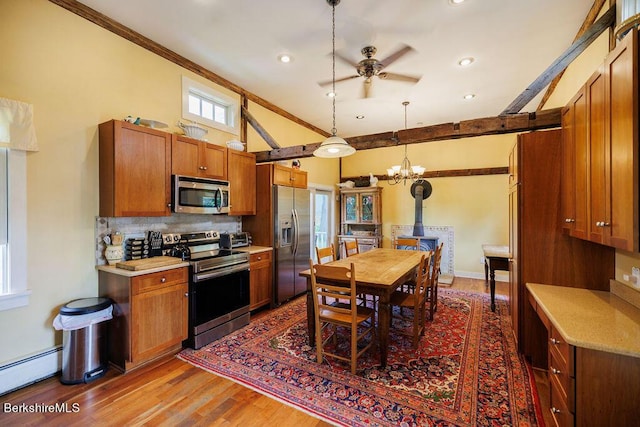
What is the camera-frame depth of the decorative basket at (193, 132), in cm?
342.4
